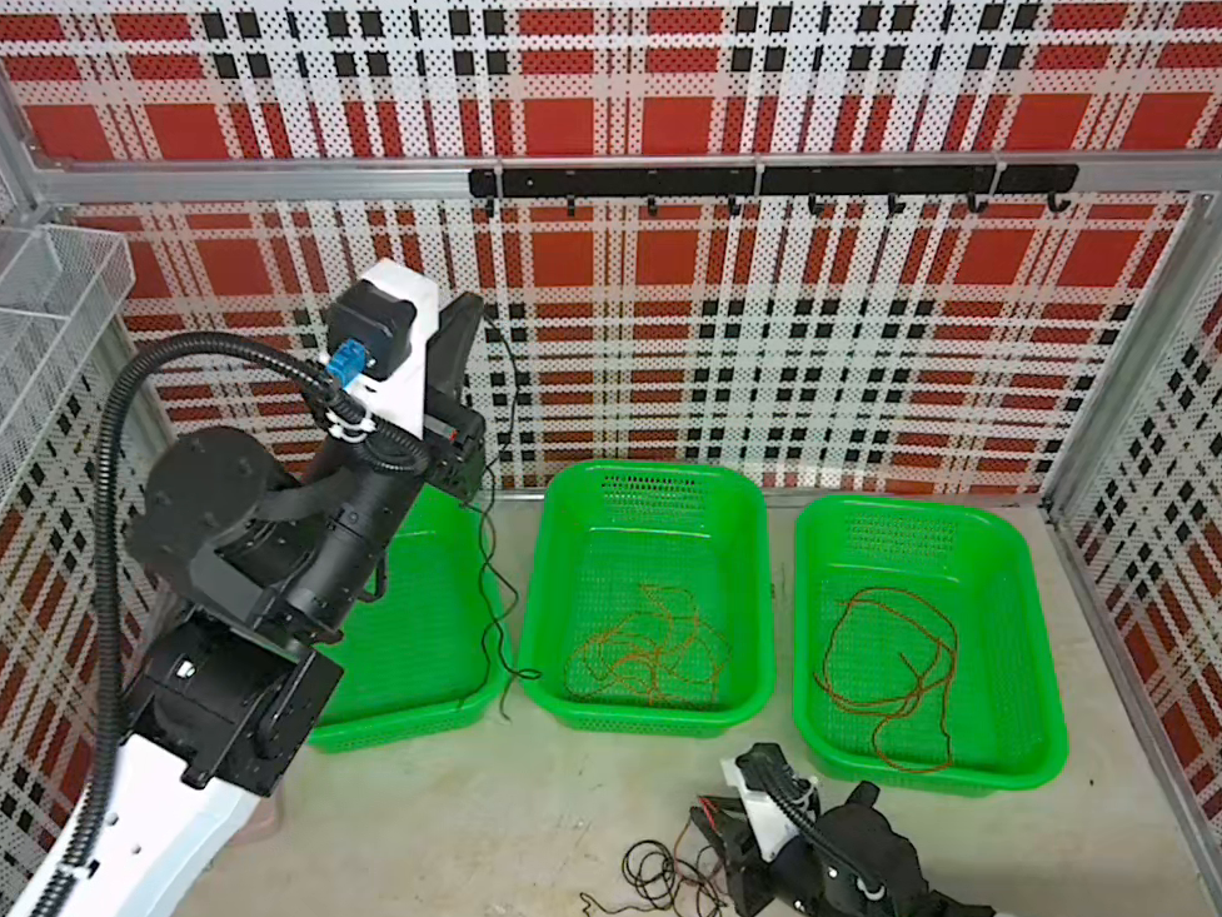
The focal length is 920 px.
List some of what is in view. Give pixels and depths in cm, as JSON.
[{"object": "black hook rail", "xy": [573, 187], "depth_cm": 89.7}]
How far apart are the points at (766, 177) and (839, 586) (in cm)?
48.7
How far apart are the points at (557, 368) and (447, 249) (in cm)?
20.3
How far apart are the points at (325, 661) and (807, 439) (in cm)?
91.8
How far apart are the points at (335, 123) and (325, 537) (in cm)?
62.9
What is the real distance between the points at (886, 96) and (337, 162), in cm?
53.6
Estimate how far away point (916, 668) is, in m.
1.054
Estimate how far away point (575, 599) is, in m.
1.119
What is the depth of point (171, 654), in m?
0.444
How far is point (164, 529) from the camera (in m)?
0.387
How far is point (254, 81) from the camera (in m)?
0.856
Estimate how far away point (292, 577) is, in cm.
42.5
